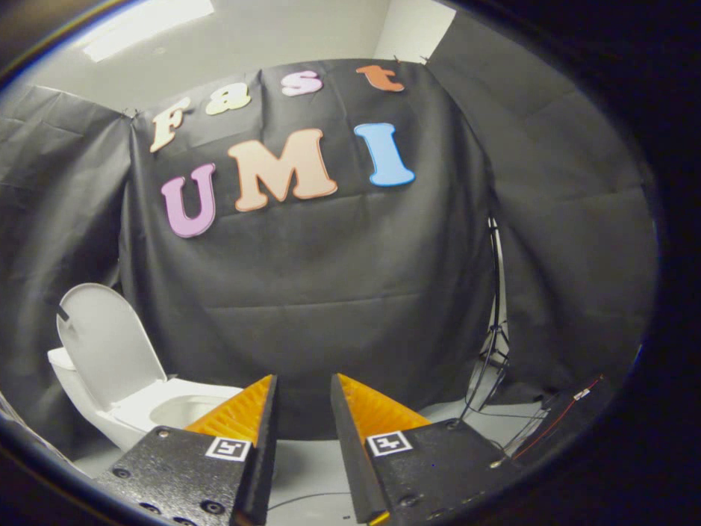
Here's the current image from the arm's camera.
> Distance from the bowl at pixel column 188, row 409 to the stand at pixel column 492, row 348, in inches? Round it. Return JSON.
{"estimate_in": 46}
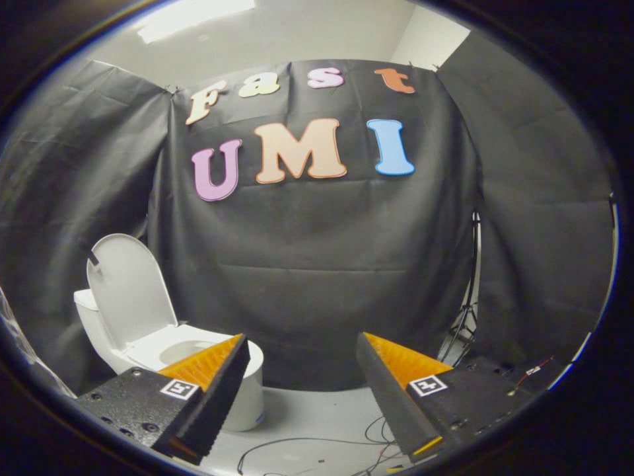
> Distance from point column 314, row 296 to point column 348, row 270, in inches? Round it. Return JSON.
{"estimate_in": 7}
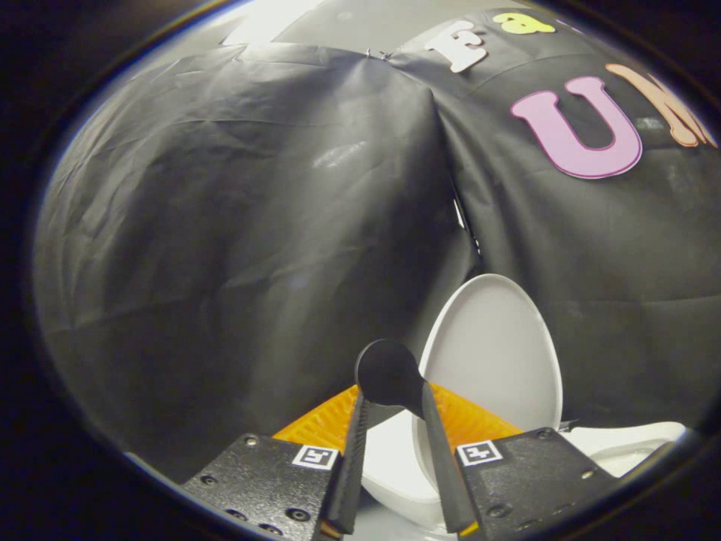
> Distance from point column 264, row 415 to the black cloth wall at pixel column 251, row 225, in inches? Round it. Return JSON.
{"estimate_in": 16}
